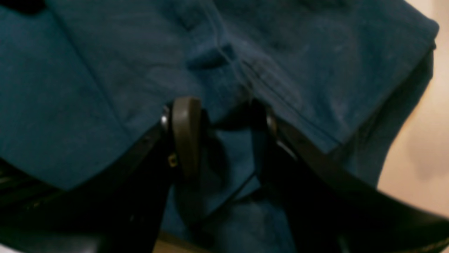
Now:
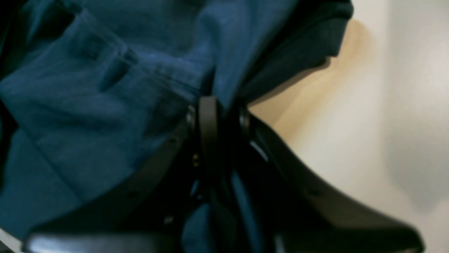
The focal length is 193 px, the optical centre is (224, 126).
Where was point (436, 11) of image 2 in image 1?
out of view
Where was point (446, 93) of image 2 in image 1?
[441, 116]
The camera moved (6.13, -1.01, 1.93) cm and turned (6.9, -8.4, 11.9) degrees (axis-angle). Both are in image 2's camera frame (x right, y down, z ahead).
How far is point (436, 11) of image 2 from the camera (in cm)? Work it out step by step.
Match in image 1: out of view, so can't triangulate
Depth ≈ 10.2 cm
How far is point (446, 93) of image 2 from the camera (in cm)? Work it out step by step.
Match in image 1: (441, 116)
Lens distortion: too large to triangulate
Depth ≈ 9.7 cm
